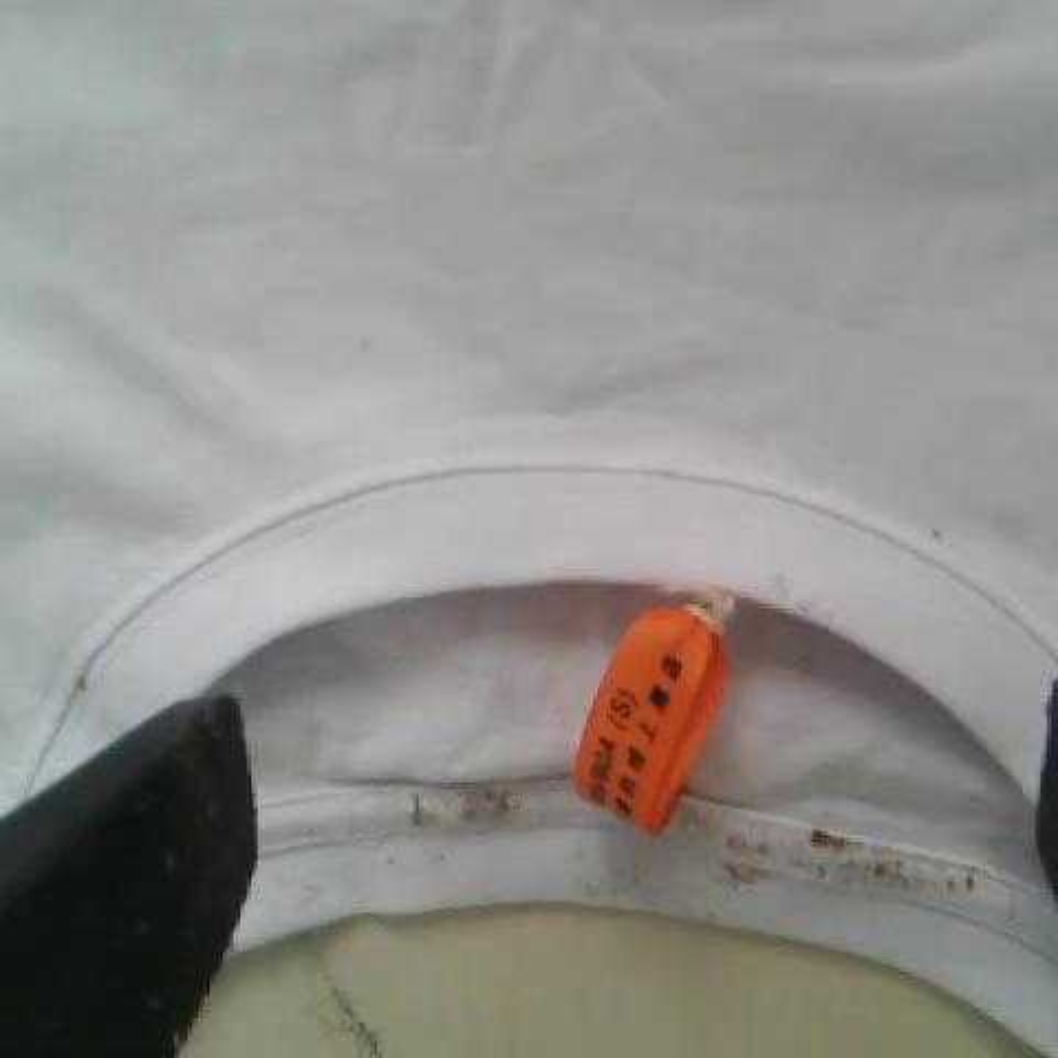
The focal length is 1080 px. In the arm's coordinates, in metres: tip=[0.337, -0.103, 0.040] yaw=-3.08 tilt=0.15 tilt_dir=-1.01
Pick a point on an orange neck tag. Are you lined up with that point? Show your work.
Orange neck tag: pixel (651, 715)
Spot straight below the gripper: (659, 652)
Error right in the image ≈ -0.002 m
Error up in the image ≈ -0.009 m
Image right, in the arm's axes = (cos(yaw), sin(yaw)) = (cos(-3.08), sin(-3.08)) = (-0.998, -0.062)
Image up, in the arm's axes = (-sin(yaw), cos(yaw)) = (0.062, -0.998)
Move = error right × image right + error up × image up = -0.002 × (-0.998, -0.062) + (-0.009) × (0.062, -0.998) = (0.001, 0.009) m
Goal = tip + move = (0.337, -0.103) + (0.001, 0.009) = (0.338, -0.094) m
Length of the move = √(0.001² + 0.009²) = 0.009 m
Lined up (within 0.02 m)? 0.009 < 0.02, so yes
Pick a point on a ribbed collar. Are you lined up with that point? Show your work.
Ribbed collar: pixel (594, 519)
Spot straight below the gripper: (659, 652)
Error right in the image ≈ -0.011 m
Error up in the image ≈ 0.015 m
Image right, in the arm's axes = (cos(yaw), sin(yaw)) = (cos(-3.08), sin(-3.08)) = (-0.998, -0.062)
Image up, in the arm's axes = (-sin(yaw), cos(yaw)) = (0.062, -0.998)
Move = error right × image right + error up × image up = -0.011 × (-0.998, -0.062) + 0.015 × (0.062, -0.998) = (0.012, -0.014) m
Goal = tip + move = (0.337, -0.103) + (0.012, -0.014) = (0.349, -0.117) m
Length of the move = √(0.012² + (-0.014)²) = 0.018 m
Lined up (within 0.02 m)? 0.018 < 0.02, so yes
